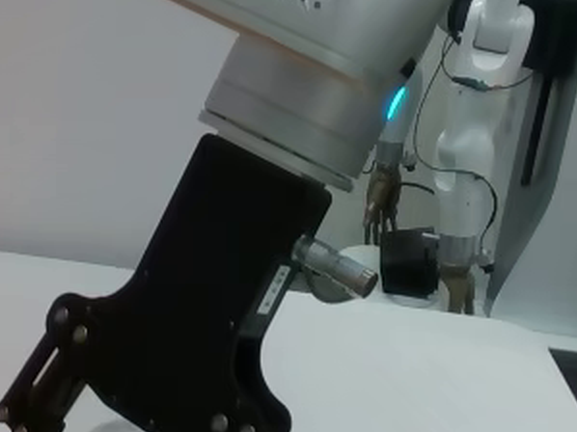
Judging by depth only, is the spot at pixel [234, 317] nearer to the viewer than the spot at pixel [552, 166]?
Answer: yes
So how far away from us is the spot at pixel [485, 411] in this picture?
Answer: About 628 millimetres.
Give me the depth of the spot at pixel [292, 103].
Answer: That's 344 millimetres.
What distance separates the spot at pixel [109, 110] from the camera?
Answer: It's about 737 millimetres away.
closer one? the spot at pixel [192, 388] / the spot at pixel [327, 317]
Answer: The spot at pixel [192, 388] is nearer the lens.
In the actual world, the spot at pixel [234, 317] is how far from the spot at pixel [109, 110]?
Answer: Best guess: 404 millimetres.
